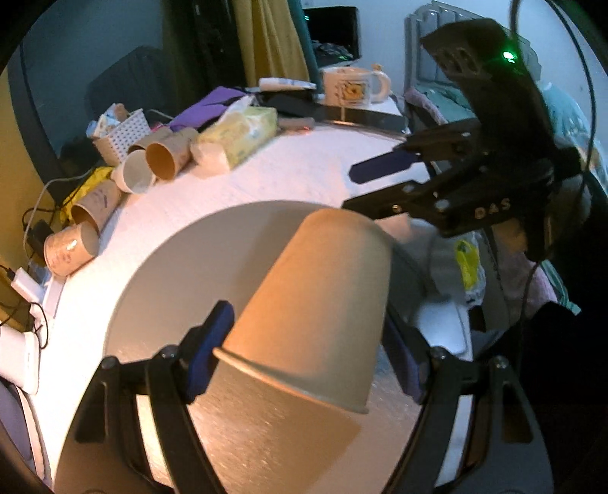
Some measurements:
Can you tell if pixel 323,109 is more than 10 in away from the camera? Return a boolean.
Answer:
true
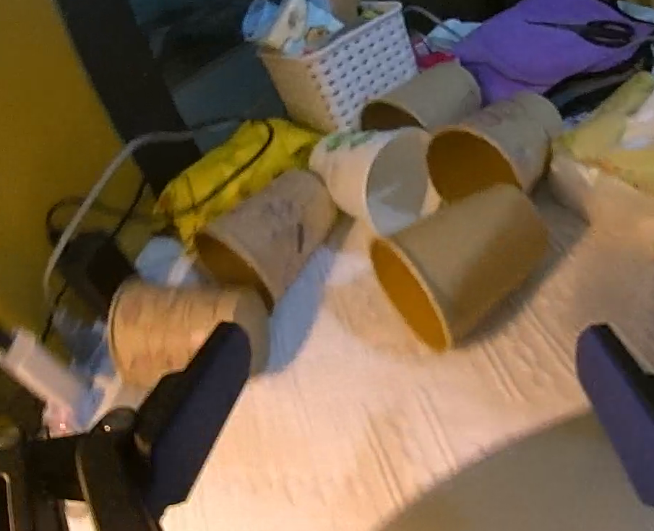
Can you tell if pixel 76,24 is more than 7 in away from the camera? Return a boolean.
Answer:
true
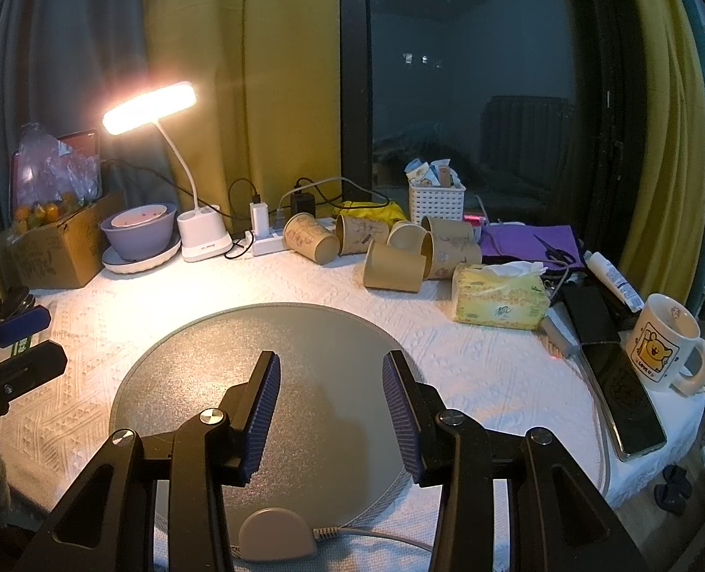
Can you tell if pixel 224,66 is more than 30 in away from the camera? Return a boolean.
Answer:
false
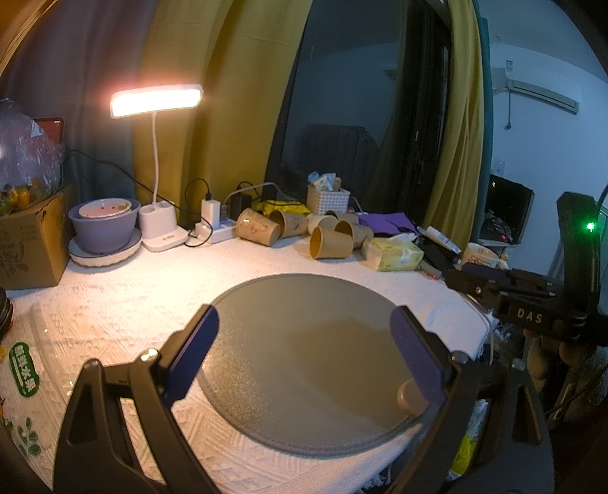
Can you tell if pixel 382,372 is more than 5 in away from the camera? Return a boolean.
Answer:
true
